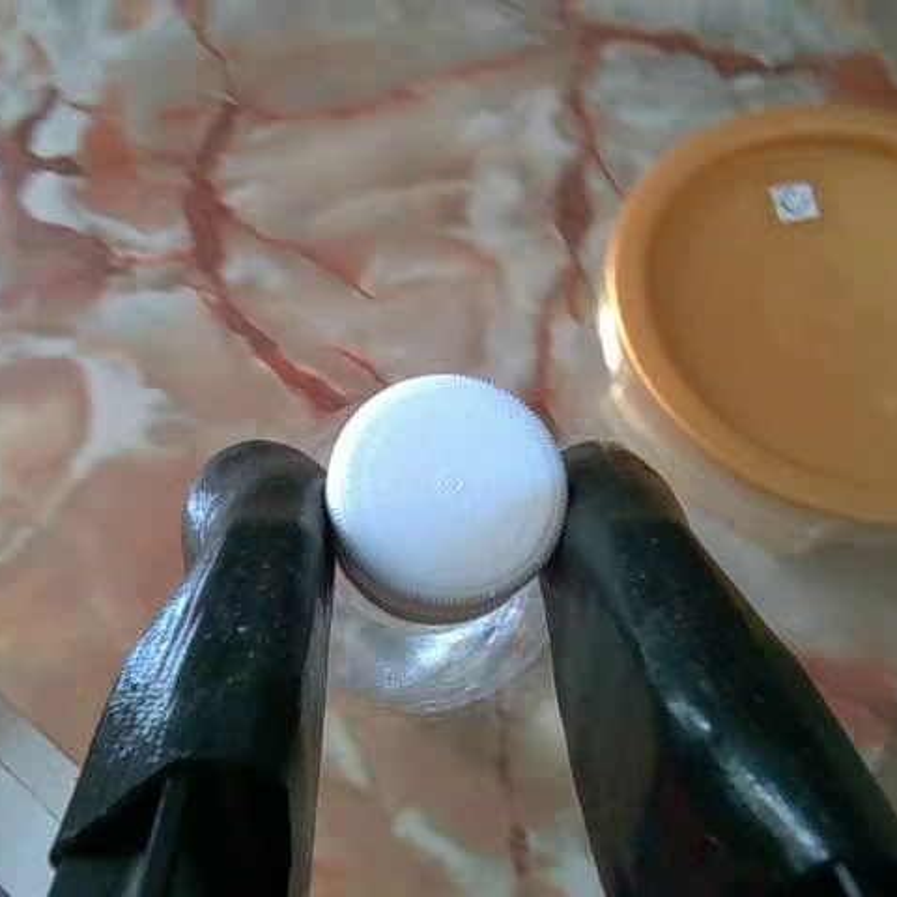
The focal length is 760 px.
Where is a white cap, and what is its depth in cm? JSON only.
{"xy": [443, 475], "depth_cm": 8.7}
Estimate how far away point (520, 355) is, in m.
0.249
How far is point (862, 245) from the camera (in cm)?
19.7
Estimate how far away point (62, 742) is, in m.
0.213
